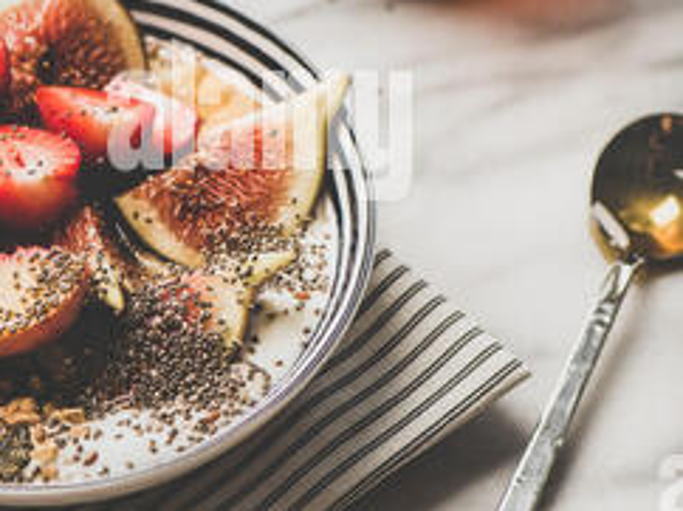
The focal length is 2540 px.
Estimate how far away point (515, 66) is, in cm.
70.9
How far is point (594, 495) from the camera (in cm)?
62.5
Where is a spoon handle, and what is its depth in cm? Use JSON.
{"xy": [526, 489], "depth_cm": 61.7}
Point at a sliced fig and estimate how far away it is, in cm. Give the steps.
Pixel: (241, 182)
Edges: (148, 247), (345, 91)
Apparent size = sqrt((345 - 148)**2 + (247 - 91)**2) = 251 px
Physical size ~ 6.3 cm
Distance = focal length * physical size / apparent size = 2540 * 6.3 / 251 = 63.8 cm
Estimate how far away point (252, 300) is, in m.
0.620
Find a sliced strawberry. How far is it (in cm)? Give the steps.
Pixel: (97, 122)
Edges: (38, 100), (145, 136)
Apparent size = sqrt((145 - 38)**2 + (136 - 100)**2) = 113 px
Physical size ~ 2.8 cm
Distance = focal length * physical size / apparent size = 2540 * 2.8 / 113 = 62.9 cm
